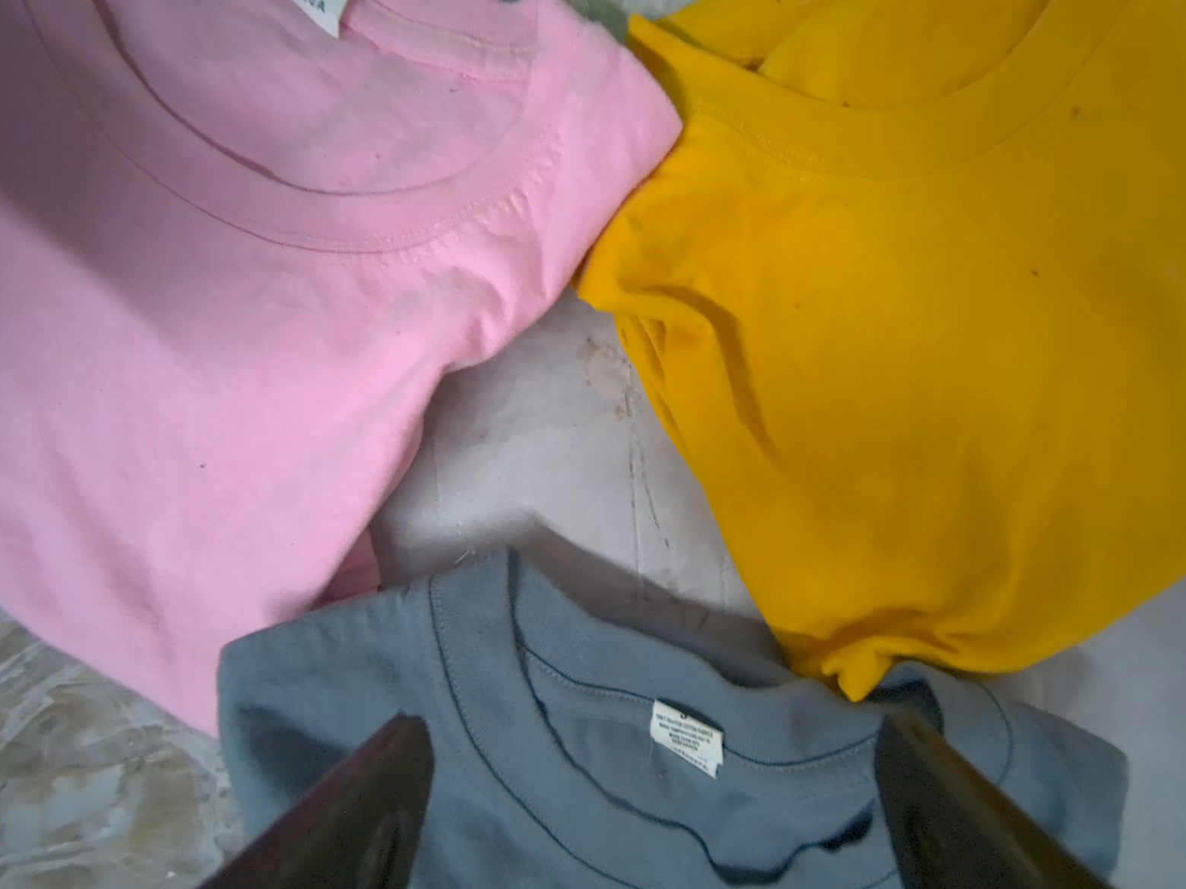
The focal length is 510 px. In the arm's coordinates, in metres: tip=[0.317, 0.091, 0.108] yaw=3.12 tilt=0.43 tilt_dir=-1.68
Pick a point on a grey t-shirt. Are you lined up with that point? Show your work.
Grey t-shirt: pixel (569, 814)
Spot straight below the gripper: (649, 586)
Error right in the picture ≈ -0.028 m
Error up in the picture ≈ -0.073 m
Picture right, in the arm's axes = (cos(yaw), sin(yaw)) = (cos(3.12), sin(3.12)) = (-1.000, 0.022)
Picture up, in the arm's axes = (-sin(yaw), cos(yaw)) = (-0.022, -1.000)
Move = error right · picture right + error up · picture up = -0.028 · (-1.000, 0.022) + (-0.073) · (-0.022, -1.000) = (0.030, 0.072) m
New position = tip + move = (0.317, 0.091) + (0.030, 0.072) = (0.347, 0.163) m
Length of the move = √(0.030² + 0.072²) = 0.078 m
Lined up (within 0.02 m)? 0.078 ≥ 0.02, so no
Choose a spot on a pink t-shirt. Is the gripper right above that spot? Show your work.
Pink t-shirt: pixel (261, 218)
Spot straight below the gripper: (649, 586)
Error right in the picture ≈ -0.124 m
Error up in the picture ≈ 0.115 m
Picture right, in the arm's axes = (cos(yaw), sin(yaw)) = (cos(3.12), sin(3.12)) = (-1.000, 0.022)
Picture up, in the arm's axes = (-sin(yaw), cos(yaw)) = (-0.022, -1.000)
Move = error right · picture right + error up · picture up = -0.124 · (-1.000, 0.022) + 0.115 · (-0.022, -1.000) = (0.121, -0.118) m
New position = tip + move = (0.317, 0.091) + (0.121, -0.118) = (0.438, -0.027) m
Length of the move = √(0.121² + (-0.118)²) = 0.169 m
Lined up (within 0.02 m)? 0.169 ≥ 0.02, so no
